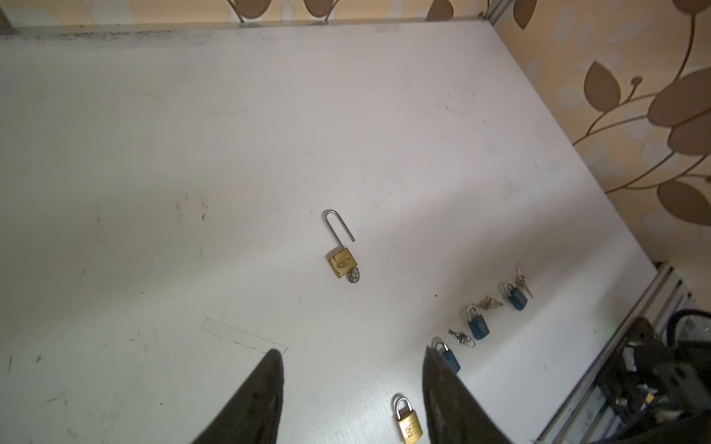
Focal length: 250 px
Prompt: Which way, right or left in the image, would the blue lock @ column 517, row 298 be shoved if the long-shackle brass padlock @ column 344, row 264 were pushed straight into it?
Response: Right

Prompt: When the long-shackle brass padlock @ column 344, row 264 is spotted after the blue lock @ column 517, row 298 during a straight side-to-side glance across the photo, toward which side, right or left, is the glance moving?
Response: Left

